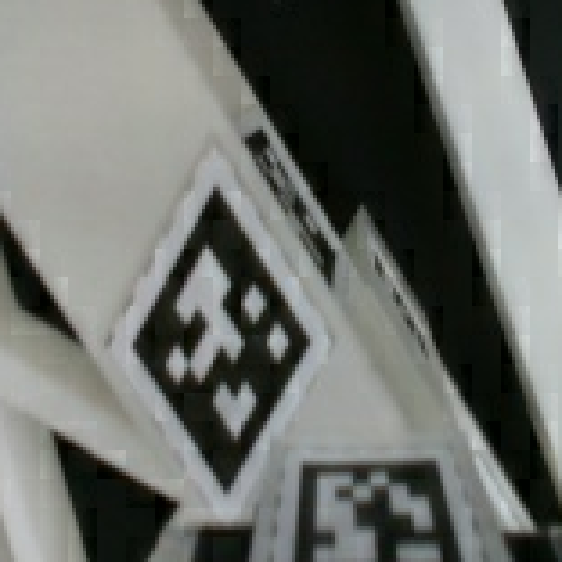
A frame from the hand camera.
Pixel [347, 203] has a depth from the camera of 0.178 m.
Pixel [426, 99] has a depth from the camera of 0.172 m.
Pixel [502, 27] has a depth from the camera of 0.138 m.
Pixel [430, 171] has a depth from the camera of 0.174 m.
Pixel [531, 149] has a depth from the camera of 0.141 m.
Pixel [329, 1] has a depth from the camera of 0.172 m.
